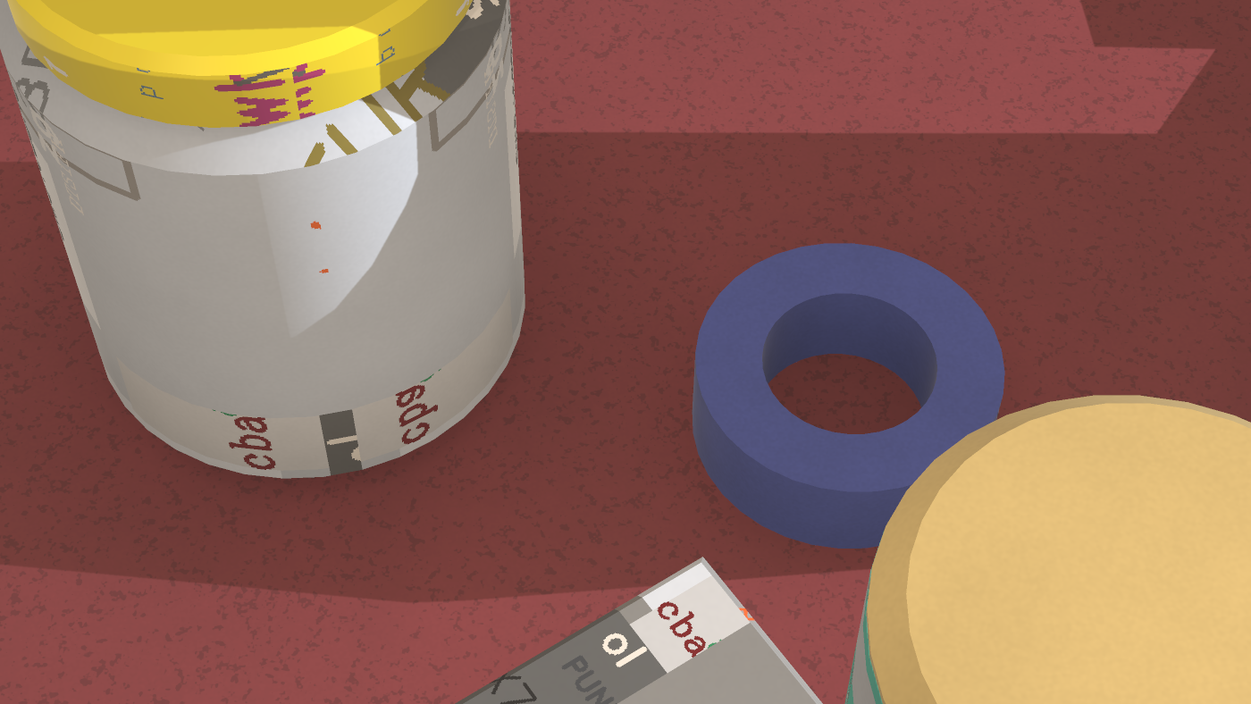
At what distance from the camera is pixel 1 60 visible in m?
0.456

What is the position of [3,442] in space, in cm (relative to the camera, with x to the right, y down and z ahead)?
(-11.7, 1.7, 39.6)

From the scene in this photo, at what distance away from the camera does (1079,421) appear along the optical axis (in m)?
0.252

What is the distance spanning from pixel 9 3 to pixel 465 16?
0.228ft

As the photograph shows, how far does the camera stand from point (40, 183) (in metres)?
0.435

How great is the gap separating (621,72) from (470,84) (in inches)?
4.96

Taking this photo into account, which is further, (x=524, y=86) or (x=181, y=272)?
(x=524, y=86)

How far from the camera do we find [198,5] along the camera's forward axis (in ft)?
1.021

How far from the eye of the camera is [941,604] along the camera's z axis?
0.237 meters

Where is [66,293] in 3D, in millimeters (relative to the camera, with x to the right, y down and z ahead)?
(-111, -12, 418)

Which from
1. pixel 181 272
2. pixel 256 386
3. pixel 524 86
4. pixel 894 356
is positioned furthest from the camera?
pixel 524 86

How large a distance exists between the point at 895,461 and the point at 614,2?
0.476 feet

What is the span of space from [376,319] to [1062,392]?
0.136 meters

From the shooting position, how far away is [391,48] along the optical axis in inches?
12.40

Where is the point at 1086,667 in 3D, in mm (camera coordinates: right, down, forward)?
(51, 35, 232)

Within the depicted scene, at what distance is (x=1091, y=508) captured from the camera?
0.245 metres

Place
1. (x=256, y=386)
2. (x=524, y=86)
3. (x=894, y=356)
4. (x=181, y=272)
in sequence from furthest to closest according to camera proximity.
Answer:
(x=524, y=86), (x=894, y=356), (x=256, y=386), (x=181, y=272)

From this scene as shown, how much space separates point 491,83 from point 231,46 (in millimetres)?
49

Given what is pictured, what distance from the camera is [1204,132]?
445mm

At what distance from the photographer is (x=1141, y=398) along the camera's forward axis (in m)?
0.257

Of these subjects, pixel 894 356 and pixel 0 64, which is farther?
pixel 0 64

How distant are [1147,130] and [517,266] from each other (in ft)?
0.474
